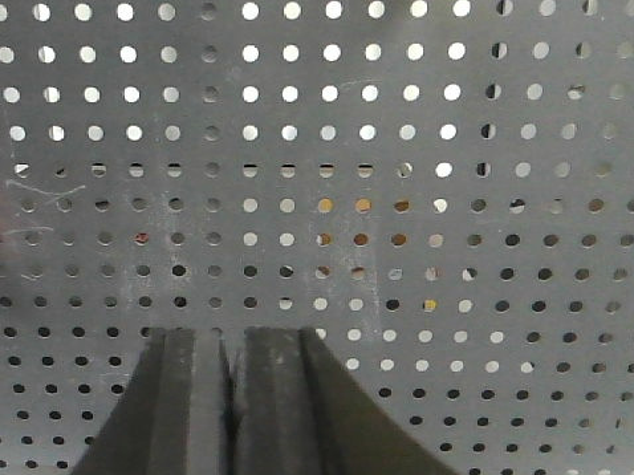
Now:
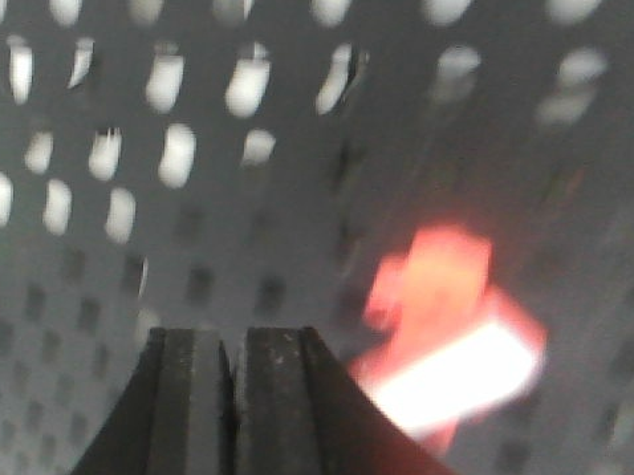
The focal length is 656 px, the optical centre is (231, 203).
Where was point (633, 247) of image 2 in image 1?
[9, 182]
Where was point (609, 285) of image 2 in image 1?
[7, 201]
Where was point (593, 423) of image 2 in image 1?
[24, 269]
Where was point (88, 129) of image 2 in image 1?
out of view
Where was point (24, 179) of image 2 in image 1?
out of view
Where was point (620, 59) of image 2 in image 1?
out of view
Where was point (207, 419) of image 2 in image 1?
on the gripper
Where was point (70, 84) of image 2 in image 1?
out of view
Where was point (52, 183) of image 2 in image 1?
out of view
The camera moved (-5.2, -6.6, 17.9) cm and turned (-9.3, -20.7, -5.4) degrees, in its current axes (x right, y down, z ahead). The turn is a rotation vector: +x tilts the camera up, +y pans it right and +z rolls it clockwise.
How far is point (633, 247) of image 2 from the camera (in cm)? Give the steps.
In image 1: (9, 182)
Lens distortion: small
With the camera's turn undone = (9, 182) rotated by (9.3, 20.7, 5.4) degrees = (260, 68)
Disparity in x = 260 - 633 = -373 px
Pixels from centre = 260 - 231 = 29 px
Depth = (focal length * move right - pixels from centre * move ahead) / disparity = (656 * (-5.2) - 29 * 17.9) / (-373) = (-3411.2 - 519.1) / (-373) = -3930.3 / (-373) = 10.5 cm
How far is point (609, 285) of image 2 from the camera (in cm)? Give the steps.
In image 1: (7, 201)
Lens distortion: small
With the camera's turn undone = (7, 201) rotated by (9.3, 20.7, 5.4) degrees = (257, 86)
Disparity in x = 257 - 609 = -352 px
Pixels from centre = 257 - 231 = 26 px
Depth = (focal length * move right - pixels from centre * move ahead) / disparity = (656 * (-5.2) - 26 * 17.9) / (-352) = (-3411.2 - 465.4) / (-352) = -3876.6 / (-352) = 11.0 cm
